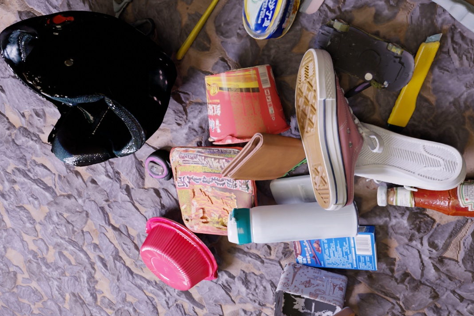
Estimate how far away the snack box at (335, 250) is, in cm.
77.4
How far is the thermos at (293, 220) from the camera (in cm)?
71.2
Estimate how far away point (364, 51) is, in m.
0.589
